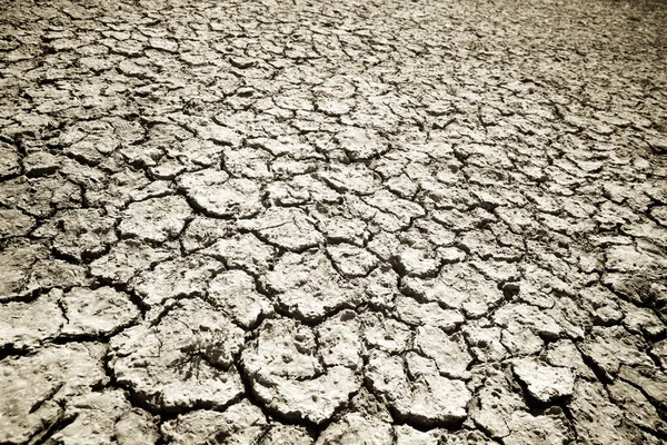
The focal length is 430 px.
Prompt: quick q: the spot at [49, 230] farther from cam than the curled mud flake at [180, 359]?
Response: Yes

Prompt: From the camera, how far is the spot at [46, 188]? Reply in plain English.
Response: Looks like 85.1 cm.

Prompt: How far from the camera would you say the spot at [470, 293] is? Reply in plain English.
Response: Depth: 82.1 cm.

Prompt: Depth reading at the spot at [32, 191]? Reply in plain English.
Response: 84.0 cm, roughly.

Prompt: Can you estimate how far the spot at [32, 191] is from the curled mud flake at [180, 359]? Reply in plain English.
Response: Approximately 47.8 cm.

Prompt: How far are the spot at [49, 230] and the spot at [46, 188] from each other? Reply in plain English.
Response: Just about 11.4 cm.

